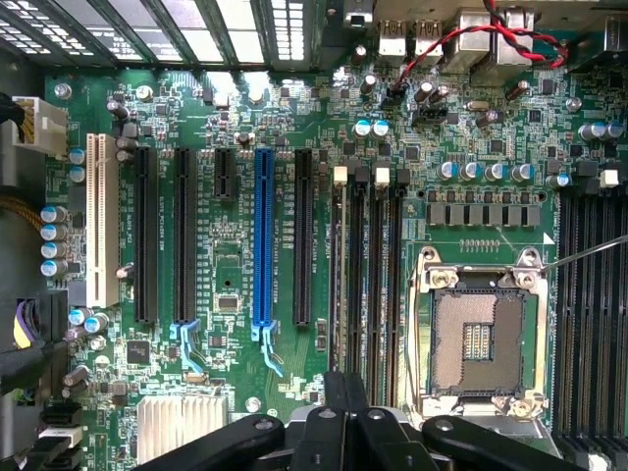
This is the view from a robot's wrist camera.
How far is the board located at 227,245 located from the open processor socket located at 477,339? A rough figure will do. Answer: Approximately 145 mm.
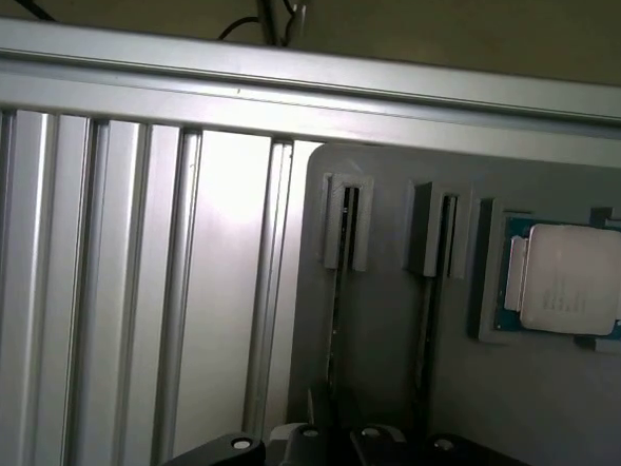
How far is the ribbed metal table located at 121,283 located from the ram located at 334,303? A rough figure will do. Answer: Approximately 94 mm.
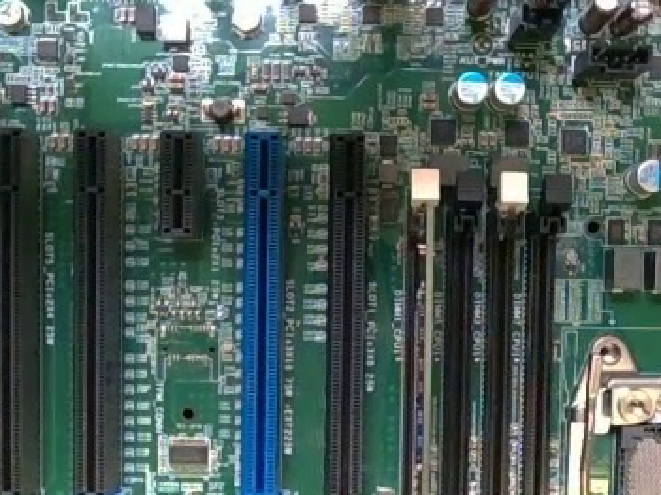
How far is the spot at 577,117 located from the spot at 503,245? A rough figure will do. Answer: Approximately 38 mm.
